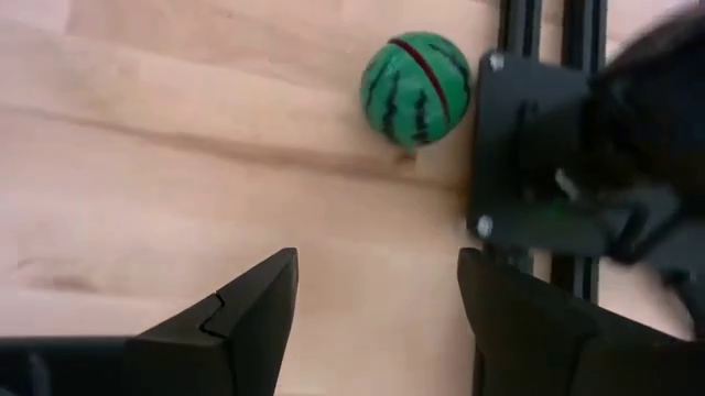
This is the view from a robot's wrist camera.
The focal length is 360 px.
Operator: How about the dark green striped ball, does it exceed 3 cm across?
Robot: Yes
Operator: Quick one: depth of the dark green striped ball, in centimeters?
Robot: 19.0 cm
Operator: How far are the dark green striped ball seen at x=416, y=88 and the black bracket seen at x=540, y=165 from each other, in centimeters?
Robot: 8.6 cm
